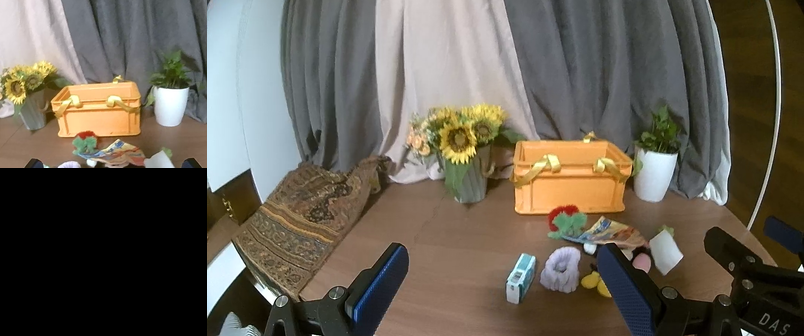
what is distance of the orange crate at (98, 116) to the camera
The orange crate at (98, 116) sits about 539 mm away.
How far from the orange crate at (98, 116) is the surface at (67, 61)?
It comes to 314 mm.
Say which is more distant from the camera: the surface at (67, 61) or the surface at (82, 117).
I'd go with the surface at (67, 61).
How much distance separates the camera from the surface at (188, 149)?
Around 442 mm.
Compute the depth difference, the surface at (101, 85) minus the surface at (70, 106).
158 mm behind.
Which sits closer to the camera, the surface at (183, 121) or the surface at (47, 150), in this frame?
The nearer one is the surface at (47, 150).
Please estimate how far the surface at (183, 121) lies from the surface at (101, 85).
Somewhere around 368 mm.
